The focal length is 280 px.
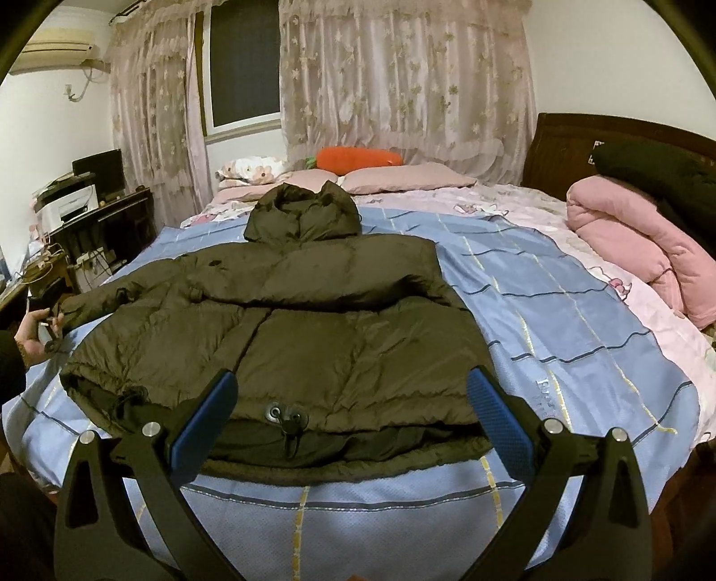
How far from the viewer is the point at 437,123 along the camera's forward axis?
4.593 ft

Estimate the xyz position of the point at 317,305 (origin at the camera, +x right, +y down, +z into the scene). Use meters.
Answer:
(-0.050, 0.019, 0.370)

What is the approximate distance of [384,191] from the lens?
122.7 cm

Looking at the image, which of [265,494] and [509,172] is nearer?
[265,494]

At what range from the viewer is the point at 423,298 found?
14.70 inches

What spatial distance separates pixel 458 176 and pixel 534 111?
91.4cm

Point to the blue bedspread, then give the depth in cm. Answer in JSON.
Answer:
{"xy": [547, 385], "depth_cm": 25.1}

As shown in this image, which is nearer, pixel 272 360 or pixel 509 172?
pixel 272 360

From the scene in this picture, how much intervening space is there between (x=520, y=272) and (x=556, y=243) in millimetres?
260

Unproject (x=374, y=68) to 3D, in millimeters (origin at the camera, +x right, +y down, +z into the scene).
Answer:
(116, -1304, 1215)

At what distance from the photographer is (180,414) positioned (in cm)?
6.9

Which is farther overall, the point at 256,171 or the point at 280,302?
the point at 256,171

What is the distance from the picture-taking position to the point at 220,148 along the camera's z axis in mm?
1476

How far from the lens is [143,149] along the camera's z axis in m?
1.318

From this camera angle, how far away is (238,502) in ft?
0.540

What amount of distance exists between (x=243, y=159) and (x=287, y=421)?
1411mm

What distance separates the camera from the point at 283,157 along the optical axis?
152.9 cm

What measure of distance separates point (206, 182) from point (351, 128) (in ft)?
3.285
